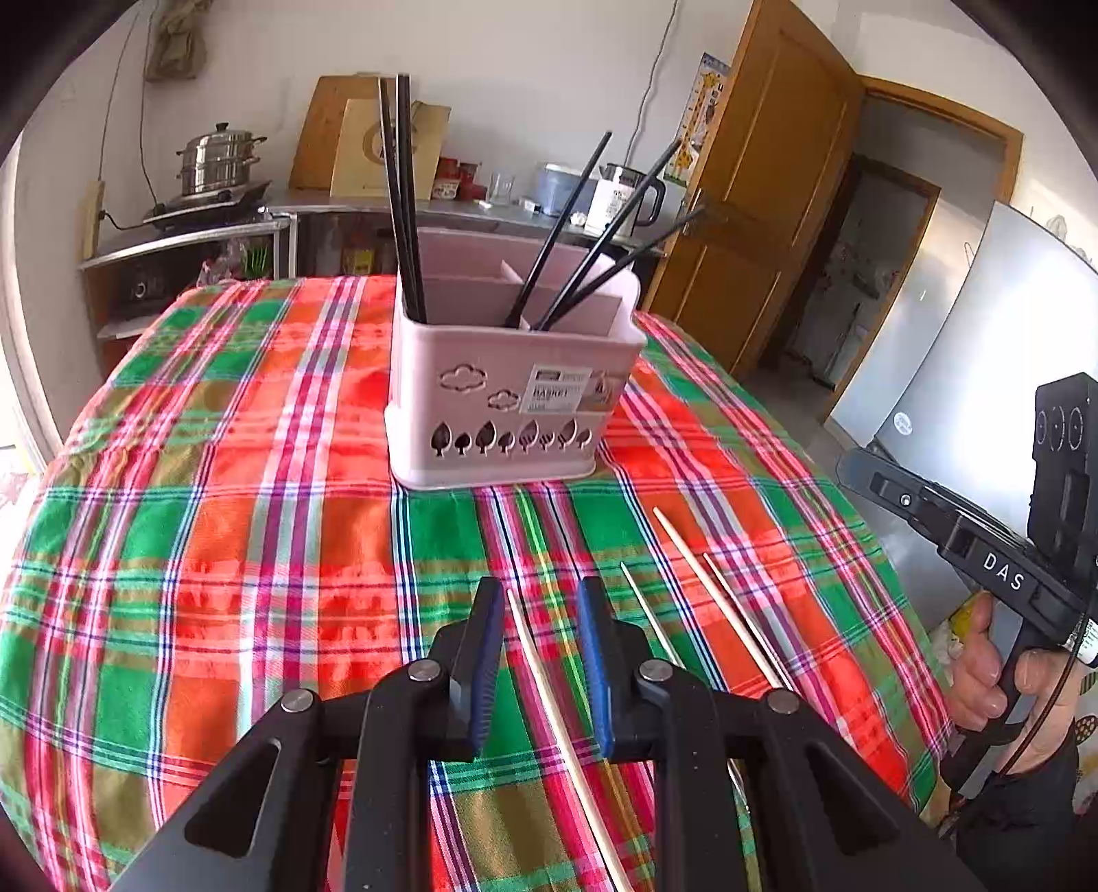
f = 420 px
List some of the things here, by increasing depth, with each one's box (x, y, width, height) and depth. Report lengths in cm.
- light wooden chopstick: [507, 589, 125, 303], 13.8 cm
- black chopstick: [378, 77, 44, 245], 19.6 cm
- pink plastic basket: [385, 229, 261, 260], 23.2 cm
- white electric kettle: [584, 164, 82, 72], 99.6 cm
- clear drinking glass: [487, 171, 28, 33], 118.8 cm

